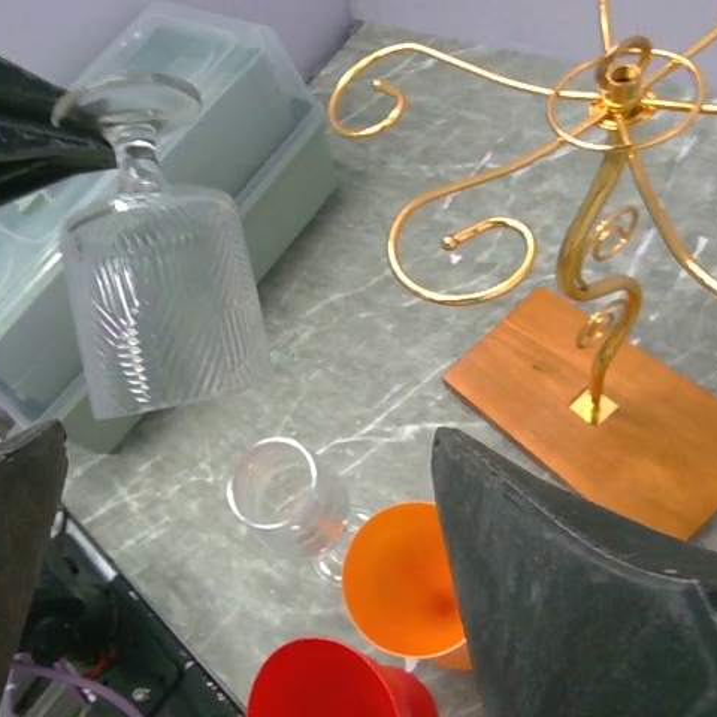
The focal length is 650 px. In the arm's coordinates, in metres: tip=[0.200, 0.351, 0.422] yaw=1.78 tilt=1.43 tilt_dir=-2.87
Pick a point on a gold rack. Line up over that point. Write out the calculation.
Gold rack: pixel (625, 103)
Going straight down, the gripper lands at: (491, 649)
Gap right in the image ≈ 0.122 m
Gap up in the image ≈ 0.154 m
Image right, in the arm's axes = (cos(yaw), sin(yaw)) = (cos(1.78), sin(1.78)) = (-0.208, 0.978)
Image up, in the arm's axes = (-sin(yaw), cos(yaw)) = (-0.978, -0.208)
Move = gap right × image right + gap up × image up = 0.122 × (-0.208, 0.978) + 0.154 × (-0.978, -0.208) = (-0.176, 0.087) m
Goal = tip + move = (0.200, 0.351) + (-0.176, 0.087) = (0.024, 0.438) m
Length of the move = √((-0.176)² + 0.087²) = 0.196 m
Lined up before moving (within 0.02 m)? 0.196 ≥ 0.02, so no
